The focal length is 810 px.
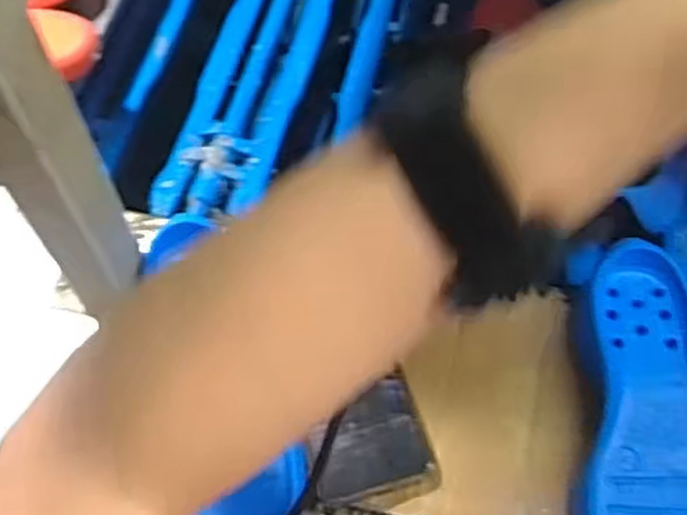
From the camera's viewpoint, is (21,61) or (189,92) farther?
(189,92)

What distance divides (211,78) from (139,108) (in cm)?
7.5

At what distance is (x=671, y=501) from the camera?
0.483m

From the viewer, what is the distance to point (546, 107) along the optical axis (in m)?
0.198

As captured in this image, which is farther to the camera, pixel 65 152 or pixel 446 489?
pixel 446 489

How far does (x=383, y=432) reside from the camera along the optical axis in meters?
0.511

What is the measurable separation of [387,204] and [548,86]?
0.159 ft

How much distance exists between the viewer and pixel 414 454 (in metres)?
0.504

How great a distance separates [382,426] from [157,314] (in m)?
0.325

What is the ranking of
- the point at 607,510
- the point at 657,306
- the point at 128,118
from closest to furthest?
the point at 607,510 → the point at 657,306 → the point at 128,118

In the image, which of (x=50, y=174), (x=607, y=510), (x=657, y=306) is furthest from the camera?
(x=657, y=306)

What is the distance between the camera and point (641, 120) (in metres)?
0.199

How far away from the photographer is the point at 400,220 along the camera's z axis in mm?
204

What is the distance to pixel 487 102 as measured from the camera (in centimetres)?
20.4

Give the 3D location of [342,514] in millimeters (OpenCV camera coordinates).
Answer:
(-1, 161, 506)

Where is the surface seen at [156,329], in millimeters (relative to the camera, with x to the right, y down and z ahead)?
(-48, 19, 209)

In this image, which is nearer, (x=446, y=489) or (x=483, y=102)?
(x=483, y=102)

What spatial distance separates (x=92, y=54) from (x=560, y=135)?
0.546 m

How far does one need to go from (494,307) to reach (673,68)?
0.381 meters

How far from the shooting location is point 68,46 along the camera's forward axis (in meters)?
0.671

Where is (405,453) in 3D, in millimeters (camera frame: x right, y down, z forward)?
(39, 122, 504)

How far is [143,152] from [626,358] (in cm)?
44.7

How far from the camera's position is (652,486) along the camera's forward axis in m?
0.488
